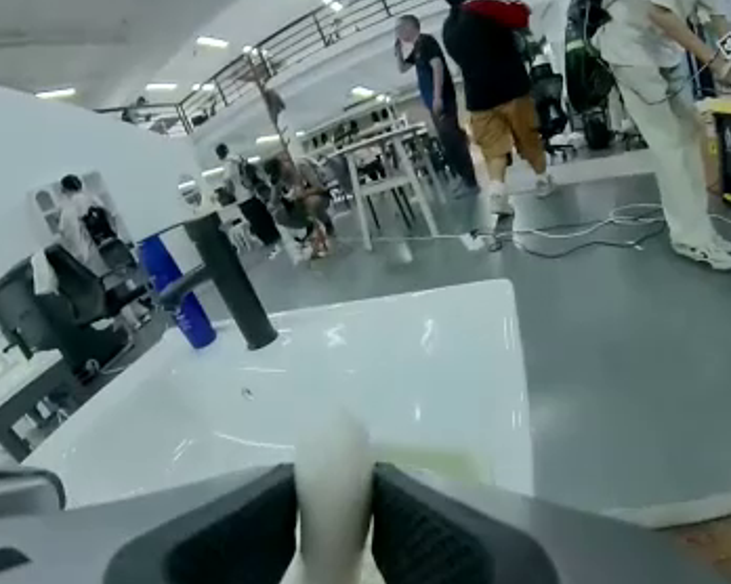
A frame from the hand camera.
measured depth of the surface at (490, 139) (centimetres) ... 203.5
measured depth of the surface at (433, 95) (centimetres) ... 254.0
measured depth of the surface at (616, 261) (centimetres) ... 119.2
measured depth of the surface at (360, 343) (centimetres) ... 33.6
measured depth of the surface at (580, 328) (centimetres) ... 93.5
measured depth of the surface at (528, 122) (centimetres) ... 191.9
